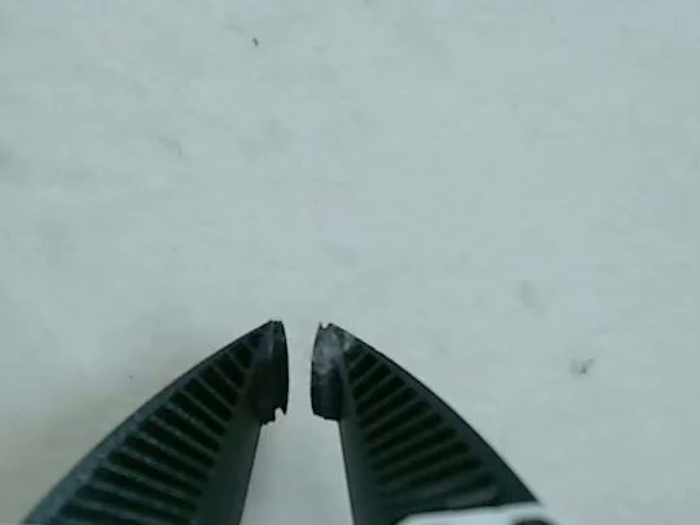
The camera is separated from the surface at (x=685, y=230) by 0.17 metres.
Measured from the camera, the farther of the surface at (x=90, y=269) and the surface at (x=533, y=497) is the surface at (x=90, y=269).
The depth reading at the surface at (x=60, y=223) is 0.13 metres.
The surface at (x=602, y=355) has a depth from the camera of 0.15 metres.
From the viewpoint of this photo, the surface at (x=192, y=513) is 0.09 metres away.
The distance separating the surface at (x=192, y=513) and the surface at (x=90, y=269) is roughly 0.07 metres.
